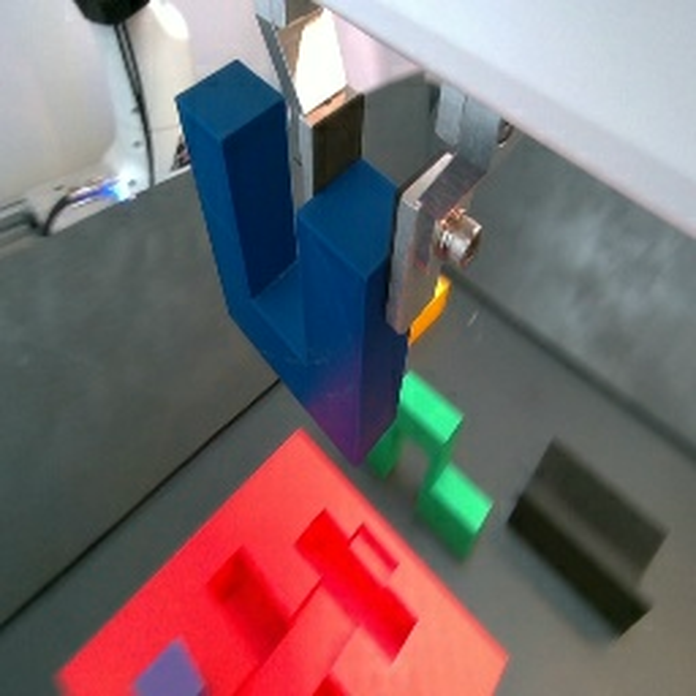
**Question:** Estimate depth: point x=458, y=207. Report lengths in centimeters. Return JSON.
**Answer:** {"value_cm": 10.9}

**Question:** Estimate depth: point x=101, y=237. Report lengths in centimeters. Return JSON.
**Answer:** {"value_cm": 40.7}

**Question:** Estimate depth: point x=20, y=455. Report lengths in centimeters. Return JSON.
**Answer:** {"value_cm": 35.9}

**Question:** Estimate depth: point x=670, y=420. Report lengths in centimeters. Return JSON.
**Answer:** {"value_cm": 52.3}

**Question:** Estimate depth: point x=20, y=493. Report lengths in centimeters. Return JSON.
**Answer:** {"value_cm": 35.8}

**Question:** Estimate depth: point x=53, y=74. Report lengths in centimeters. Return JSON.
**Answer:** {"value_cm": 68.3}

